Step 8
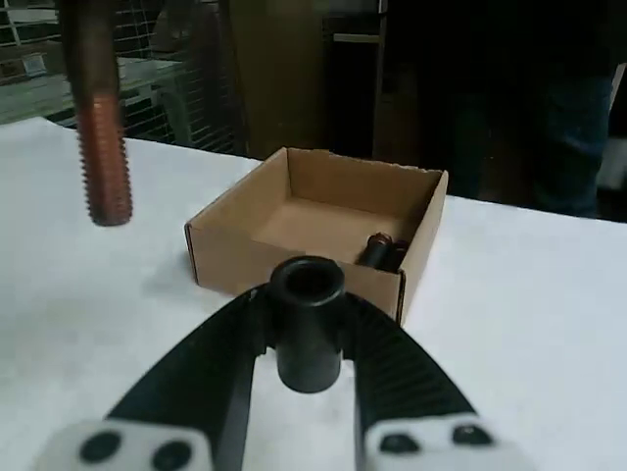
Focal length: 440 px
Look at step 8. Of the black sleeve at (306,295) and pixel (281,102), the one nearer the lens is the black sleeve at (306,295).
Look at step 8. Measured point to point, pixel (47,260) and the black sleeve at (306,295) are 317 millimetres apart.
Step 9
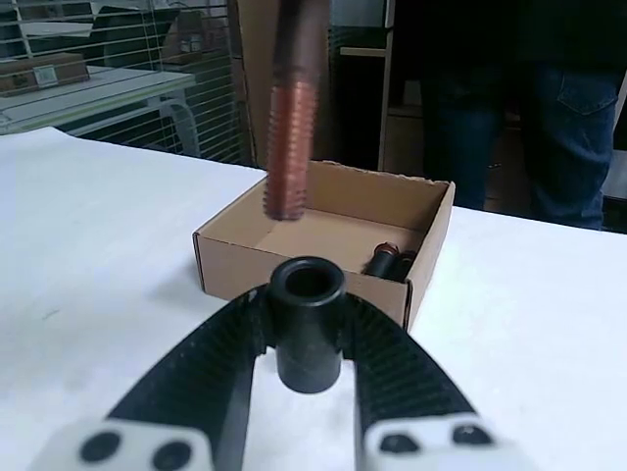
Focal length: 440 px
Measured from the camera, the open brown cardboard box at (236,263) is 303 millimetres away.
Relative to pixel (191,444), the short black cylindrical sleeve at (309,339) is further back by 47 millimetres.
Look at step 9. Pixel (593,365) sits 261 millimetres from the camera.
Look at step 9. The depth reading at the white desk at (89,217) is 419 millimetres.
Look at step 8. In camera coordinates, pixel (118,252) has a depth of 363 millimetres.
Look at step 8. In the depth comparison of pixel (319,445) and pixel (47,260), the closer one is pixel (319,445).
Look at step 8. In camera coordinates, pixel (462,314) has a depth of 302 millimetres.
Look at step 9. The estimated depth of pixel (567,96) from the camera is 793 millimetres.
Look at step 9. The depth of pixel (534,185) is 938 millimetres.
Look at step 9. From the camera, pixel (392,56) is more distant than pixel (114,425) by 1056 millimetres.
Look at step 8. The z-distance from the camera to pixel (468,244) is 378 millimetres.
